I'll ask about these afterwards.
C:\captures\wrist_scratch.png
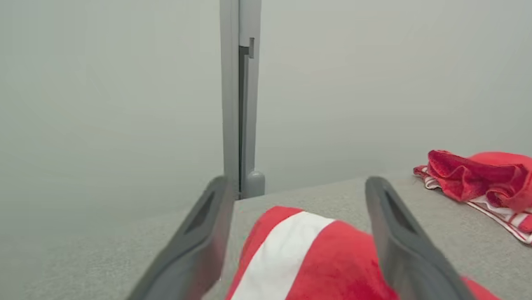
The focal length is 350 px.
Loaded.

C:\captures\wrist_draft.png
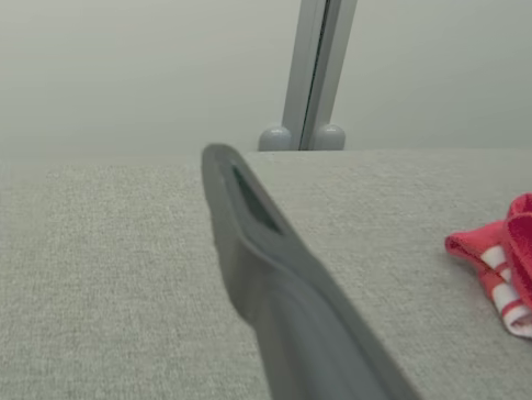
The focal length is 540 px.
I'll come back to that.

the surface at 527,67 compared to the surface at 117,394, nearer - The surface at 117,394.
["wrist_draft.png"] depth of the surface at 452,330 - 26.1 centimeters.
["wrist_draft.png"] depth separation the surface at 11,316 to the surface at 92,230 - 6.0 centimeters.
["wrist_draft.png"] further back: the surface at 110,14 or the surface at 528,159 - The surface at 110,14.
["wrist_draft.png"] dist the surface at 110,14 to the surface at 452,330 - 45.6 centimeters.
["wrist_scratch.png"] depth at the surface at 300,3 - 58.6 centimeters.
